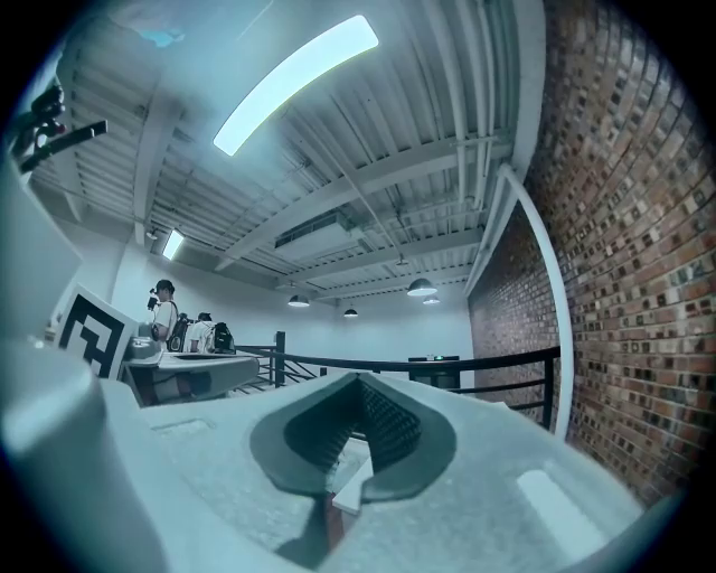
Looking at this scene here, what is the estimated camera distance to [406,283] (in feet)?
17.202

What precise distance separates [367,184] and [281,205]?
1.389 m

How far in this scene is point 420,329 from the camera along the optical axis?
241.96 inches

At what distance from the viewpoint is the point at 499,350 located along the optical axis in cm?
250.4

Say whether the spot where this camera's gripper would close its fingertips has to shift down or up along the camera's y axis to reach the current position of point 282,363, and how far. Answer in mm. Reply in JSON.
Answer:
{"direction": "down", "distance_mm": 1653}

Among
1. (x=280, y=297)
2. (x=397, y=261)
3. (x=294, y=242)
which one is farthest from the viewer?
(x=280, y=297)

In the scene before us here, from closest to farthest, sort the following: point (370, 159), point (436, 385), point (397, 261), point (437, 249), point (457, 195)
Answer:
point (370, 159), point (457, 195), point (437, 249), point (397, 261), point (436, 385)

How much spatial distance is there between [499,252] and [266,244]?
4295 millimetres

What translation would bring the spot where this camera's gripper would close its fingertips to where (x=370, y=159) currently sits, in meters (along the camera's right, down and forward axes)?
(0.127, -1.517, 1.513)

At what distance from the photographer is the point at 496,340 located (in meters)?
2.702

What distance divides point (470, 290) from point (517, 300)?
3.640 metres

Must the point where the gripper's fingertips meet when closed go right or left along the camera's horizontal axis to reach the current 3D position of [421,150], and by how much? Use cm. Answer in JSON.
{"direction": "right", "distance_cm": 62.7}

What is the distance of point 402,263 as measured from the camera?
9.685 feet

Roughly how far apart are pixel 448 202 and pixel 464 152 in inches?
34.60

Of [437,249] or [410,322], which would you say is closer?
[437,249]

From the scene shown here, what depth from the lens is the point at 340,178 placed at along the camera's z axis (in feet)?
5.940

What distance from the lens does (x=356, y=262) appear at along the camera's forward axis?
381.4 cm

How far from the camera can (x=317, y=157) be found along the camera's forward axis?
154.0cm

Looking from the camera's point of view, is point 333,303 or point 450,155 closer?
point 450,155

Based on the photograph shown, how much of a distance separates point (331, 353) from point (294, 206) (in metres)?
5.720

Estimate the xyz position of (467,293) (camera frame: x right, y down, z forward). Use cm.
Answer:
(384.0, 15.7, 546.9)

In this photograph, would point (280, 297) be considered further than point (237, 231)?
Yes

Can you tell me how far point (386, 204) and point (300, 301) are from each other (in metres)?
3.020

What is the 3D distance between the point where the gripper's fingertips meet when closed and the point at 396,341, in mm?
6681

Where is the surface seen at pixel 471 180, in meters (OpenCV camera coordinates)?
(1.391, -1.360, 1.664)

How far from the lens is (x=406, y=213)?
7.046 ft

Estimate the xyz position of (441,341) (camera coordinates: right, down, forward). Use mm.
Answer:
(3022, 1958, 5783)
